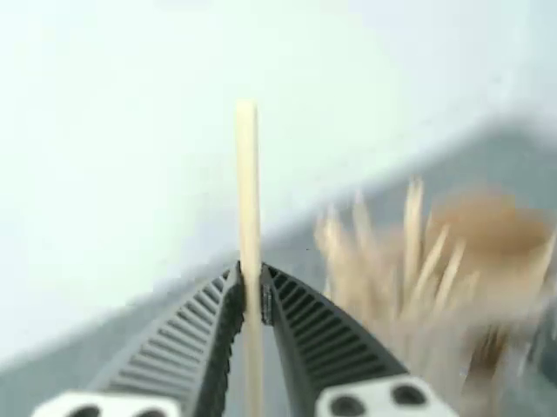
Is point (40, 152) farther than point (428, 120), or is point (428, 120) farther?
point (428, 120)

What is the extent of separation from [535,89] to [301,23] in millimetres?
440

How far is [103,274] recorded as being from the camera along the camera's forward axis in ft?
1.485

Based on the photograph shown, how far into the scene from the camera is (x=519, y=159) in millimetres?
593

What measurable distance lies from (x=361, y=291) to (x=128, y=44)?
290 millimetres

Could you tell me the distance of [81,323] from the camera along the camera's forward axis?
0.467m

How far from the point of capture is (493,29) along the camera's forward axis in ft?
1.871

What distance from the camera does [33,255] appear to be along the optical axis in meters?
0.404

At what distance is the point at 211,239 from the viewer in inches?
19.92

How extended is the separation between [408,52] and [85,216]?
0.438 m

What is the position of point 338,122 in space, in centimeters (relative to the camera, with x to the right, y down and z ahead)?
(8.0, -11.3, 51.3)

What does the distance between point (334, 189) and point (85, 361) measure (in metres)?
0.381

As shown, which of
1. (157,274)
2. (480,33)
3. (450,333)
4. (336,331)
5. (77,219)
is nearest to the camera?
(336,331)

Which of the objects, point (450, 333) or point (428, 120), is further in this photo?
point (428, 120)

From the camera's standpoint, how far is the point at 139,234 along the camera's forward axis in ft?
1.483

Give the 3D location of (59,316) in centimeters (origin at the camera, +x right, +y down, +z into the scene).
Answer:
(-24.8, 12.4, 45.0)

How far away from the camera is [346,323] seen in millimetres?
98
